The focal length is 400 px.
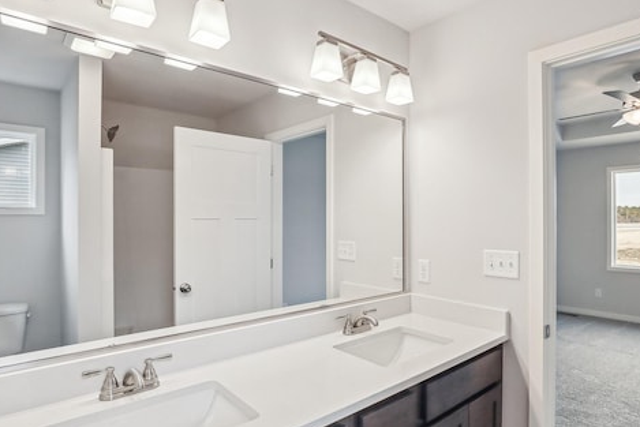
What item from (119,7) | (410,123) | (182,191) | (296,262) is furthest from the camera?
(410,123)

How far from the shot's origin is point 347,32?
191 centimetres

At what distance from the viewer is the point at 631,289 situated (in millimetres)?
4898

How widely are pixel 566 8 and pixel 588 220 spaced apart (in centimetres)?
474

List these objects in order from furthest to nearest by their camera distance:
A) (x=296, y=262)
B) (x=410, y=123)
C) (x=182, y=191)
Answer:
(x=410, y=123) → (x=296, y=262) → (x=182, y=191)

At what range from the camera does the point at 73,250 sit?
1255 millimetres

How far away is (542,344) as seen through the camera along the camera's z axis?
1585 mm

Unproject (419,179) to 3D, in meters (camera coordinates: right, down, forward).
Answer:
(0.54, -0.18, 2.10)

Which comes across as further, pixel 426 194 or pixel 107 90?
pixel 426 194

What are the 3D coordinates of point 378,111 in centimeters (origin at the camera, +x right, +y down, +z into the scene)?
(31, -53, 205)

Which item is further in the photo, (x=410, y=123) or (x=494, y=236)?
(x=410, y=123)

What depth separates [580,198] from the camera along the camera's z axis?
5344 mm

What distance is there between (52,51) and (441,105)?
160cm

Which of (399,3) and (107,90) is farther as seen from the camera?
(399,3)

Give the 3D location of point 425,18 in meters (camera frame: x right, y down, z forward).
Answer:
(0.55, -1.01, 2.03)

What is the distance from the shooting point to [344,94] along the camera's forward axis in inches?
75.6

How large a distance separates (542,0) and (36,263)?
2.09 meters

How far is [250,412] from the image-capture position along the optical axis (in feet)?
3.51

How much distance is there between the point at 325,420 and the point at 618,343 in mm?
4563

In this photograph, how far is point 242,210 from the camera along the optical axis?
1.66 meters

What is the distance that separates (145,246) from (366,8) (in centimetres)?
150

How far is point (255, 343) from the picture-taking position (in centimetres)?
155

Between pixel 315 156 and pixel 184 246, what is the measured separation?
74cm
